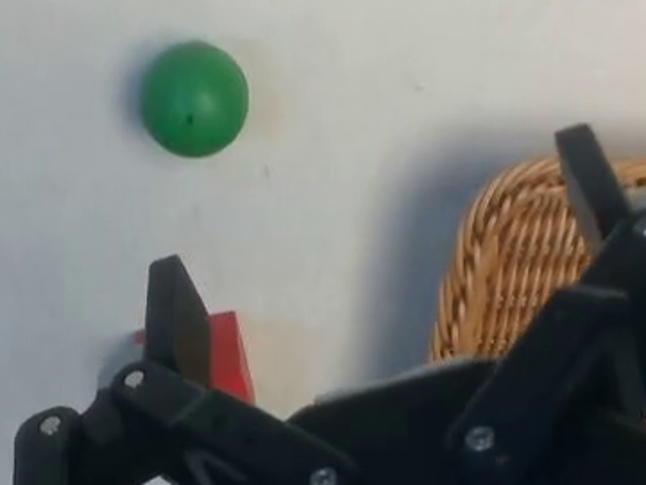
From this view, does the green ball appear narrower than 6 cm?
Answer: Yes.
With respect to the picture, does the wicker basket at pixel column 519, row 247 head down or up to reach the green ball?
Answer: up
In the camera view, which way is the wicker basket at pixel column 519, row 247 from the green ball: left or right?
Answer: right
